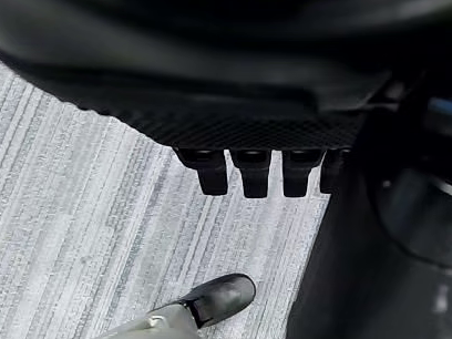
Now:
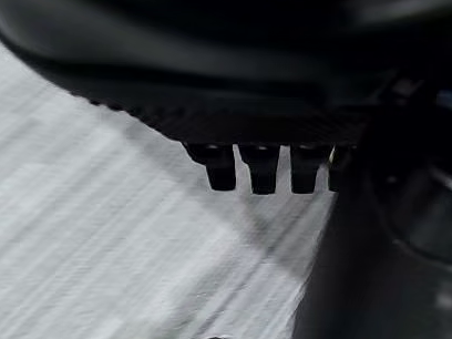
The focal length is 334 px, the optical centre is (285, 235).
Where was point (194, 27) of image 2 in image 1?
on the gripper
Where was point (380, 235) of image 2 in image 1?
on the gripper
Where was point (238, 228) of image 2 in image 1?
hidden
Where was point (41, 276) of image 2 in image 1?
out of view
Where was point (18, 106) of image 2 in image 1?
out of view
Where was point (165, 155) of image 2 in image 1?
hidden
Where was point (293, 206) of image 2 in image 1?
hidden
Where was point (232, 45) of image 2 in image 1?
on the gripper
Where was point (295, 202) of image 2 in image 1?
hidden
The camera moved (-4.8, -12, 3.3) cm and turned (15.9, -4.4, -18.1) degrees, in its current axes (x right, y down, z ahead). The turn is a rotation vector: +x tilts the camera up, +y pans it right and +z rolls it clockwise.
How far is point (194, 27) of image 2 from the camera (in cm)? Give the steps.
Same point in image 1: it moves with the camera, so can't triangulate
Depth ~ 4.4 cm
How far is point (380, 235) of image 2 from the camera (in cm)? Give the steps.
Same point in image 1: it moves with the camera, so can't triangulate
Depth ~ 5.3 cm
